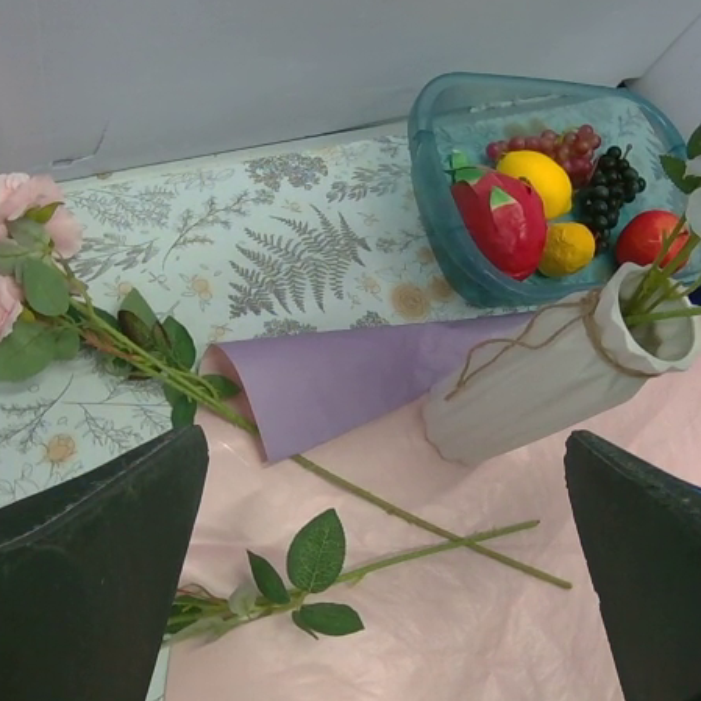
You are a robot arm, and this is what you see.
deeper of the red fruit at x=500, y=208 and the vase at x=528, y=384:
red fruit
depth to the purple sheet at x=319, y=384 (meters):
0.491
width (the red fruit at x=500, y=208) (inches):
2.9
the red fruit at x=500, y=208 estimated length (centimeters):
10.8
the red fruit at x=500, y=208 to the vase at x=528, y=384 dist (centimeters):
20.1
